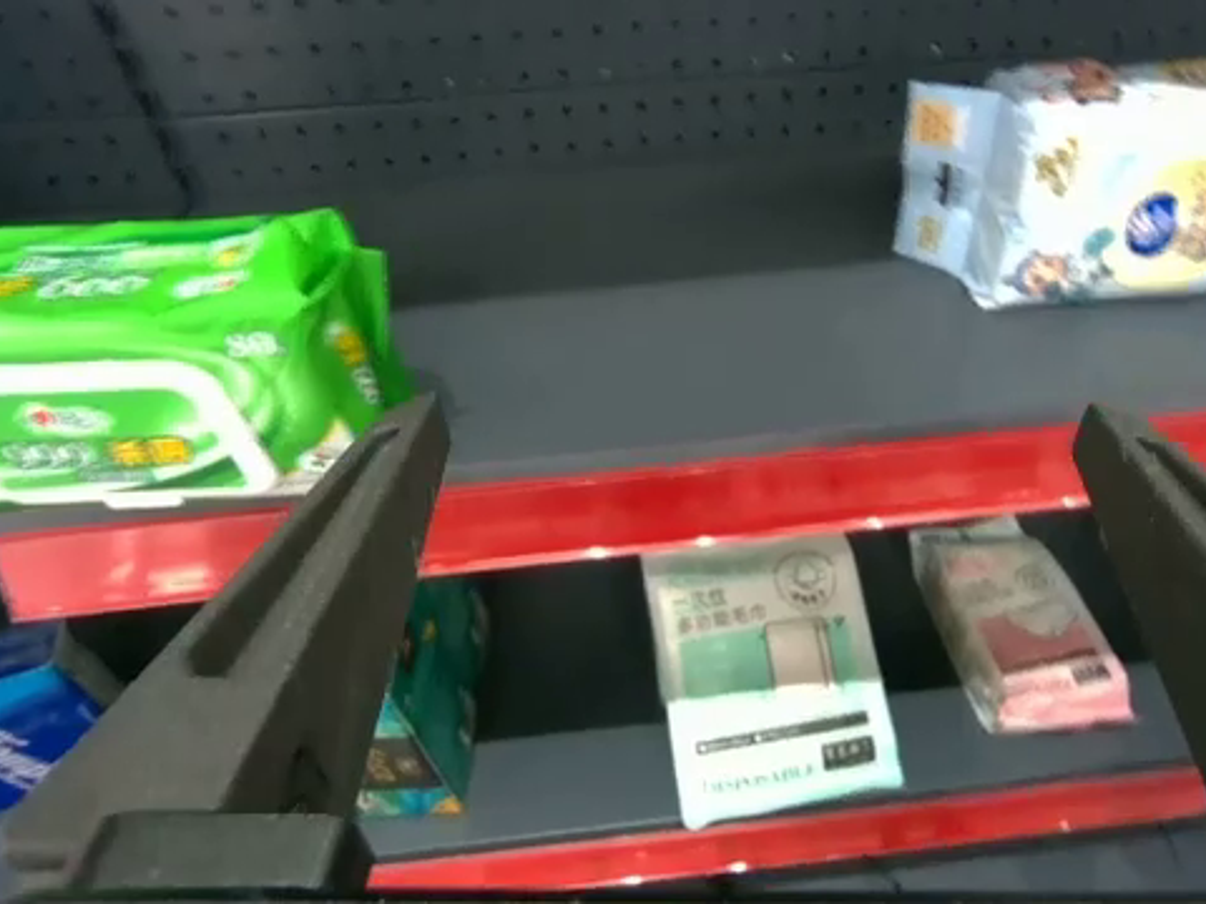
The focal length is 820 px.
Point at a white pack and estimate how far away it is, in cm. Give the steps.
Pixel: (1184, 174)
Opposite edges: (1180, 61), (1197, 289)
Apparent size = sqrt((1197 - 1180)^2 + (289 - 61)^2) = 229 px
Actual size: about 10.9 cm
Distance = focal length * actual size / apparent size = 820 * 10.9 / 229 = 39.0 cm
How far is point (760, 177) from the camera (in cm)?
55.3
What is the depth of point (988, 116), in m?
0.385
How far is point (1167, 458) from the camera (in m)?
0.115
